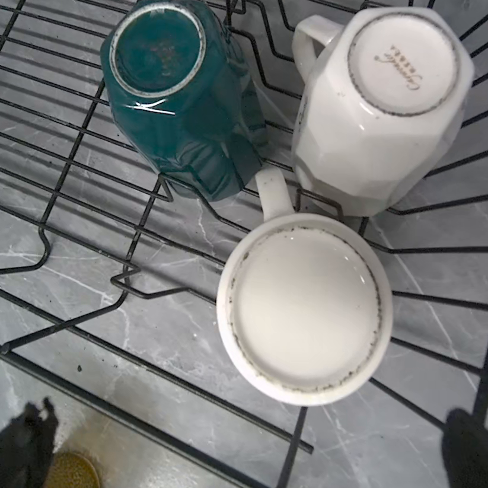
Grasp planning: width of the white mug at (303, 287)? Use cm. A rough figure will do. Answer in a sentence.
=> The real-world width of the white mug at (303, 287) is close to 8 centimetres.
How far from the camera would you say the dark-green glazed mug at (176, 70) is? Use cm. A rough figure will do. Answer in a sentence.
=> The estimated depth of the dark-green glazed mug at (176, 70) from the camera is 18 centimetres.
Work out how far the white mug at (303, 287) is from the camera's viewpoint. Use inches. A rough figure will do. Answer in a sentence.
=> The white mug at (303, 287) lies at roughly 7 inches from the camera.
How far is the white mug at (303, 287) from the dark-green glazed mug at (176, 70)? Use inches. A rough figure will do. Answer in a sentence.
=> The distance of the white mug at (303, 287) from the dark-green glazed mug at (176, 70) is about 4 inches.
